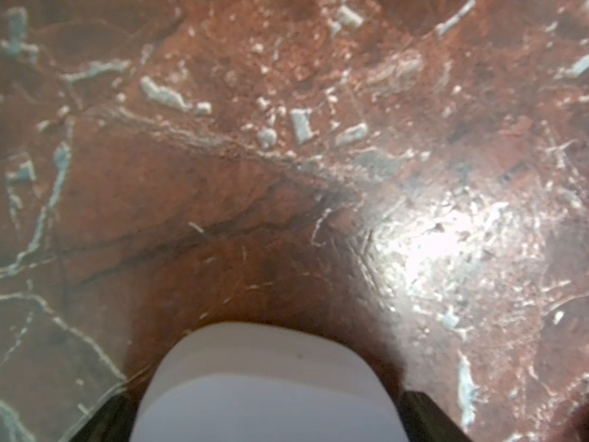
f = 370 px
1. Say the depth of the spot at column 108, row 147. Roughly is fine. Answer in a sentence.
I'd say 8 centimeters.
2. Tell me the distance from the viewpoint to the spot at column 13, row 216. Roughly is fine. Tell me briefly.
Maybe 8 centimeters.
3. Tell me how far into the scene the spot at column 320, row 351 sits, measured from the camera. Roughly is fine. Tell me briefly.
Close to 8 centimeters.
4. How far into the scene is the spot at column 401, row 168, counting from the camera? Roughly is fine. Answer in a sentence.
I'd say 9 centimeters.
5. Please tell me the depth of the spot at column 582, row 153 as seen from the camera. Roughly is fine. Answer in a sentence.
I'd say 9 centimeters.
